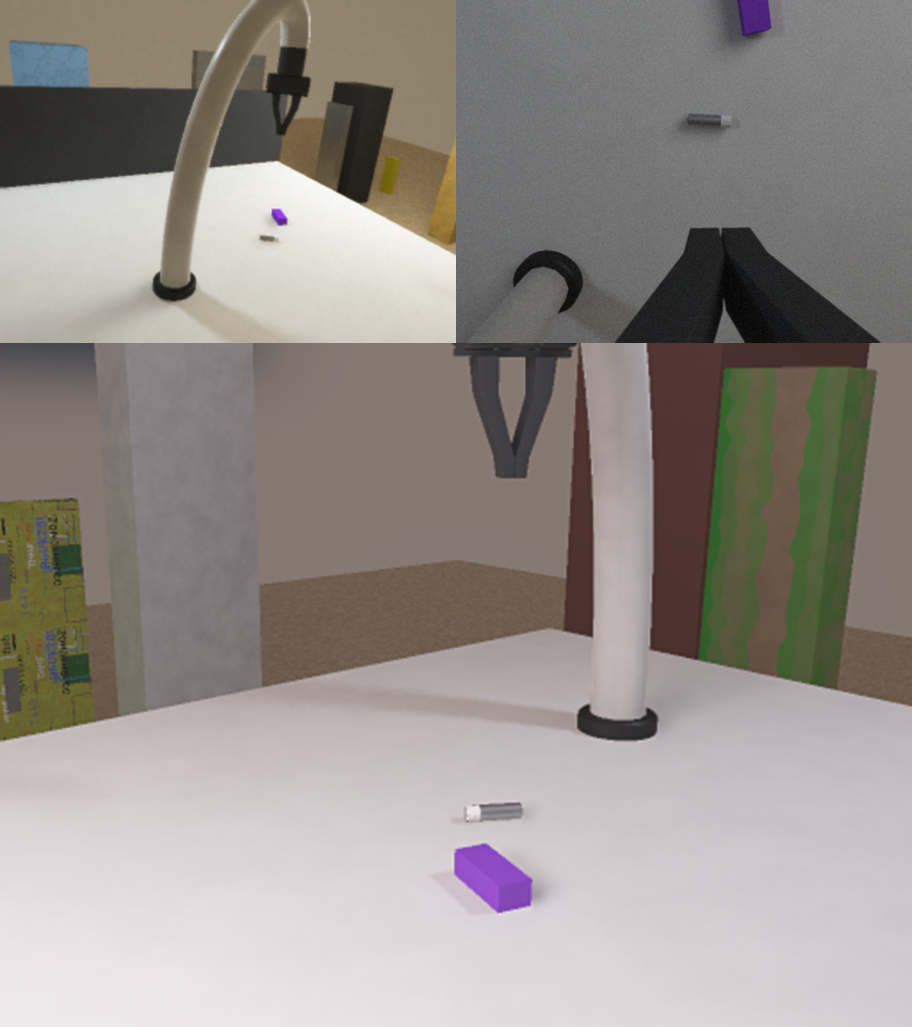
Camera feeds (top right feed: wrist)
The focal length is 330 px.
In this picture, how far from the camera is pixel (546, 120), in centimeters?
39.8 centimeters
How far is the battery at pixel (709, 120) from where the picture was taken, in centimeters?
37.7 centimeters
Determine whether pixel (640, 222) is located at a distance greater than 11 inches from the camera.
yes
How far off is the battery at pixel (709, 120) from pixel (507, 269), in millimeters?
348 millimeters
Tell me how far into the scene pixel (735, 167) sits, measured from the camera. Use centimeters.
40.6 centimeters
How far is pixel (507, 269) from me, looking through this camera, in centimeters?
45.8 centimeters
